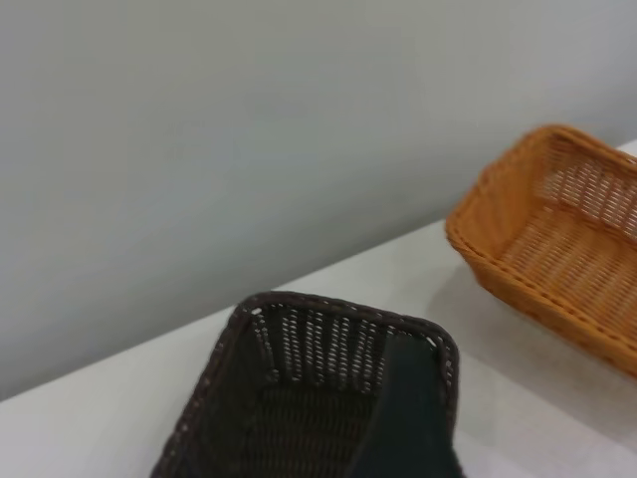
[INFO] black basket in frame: Y
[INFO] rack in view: N
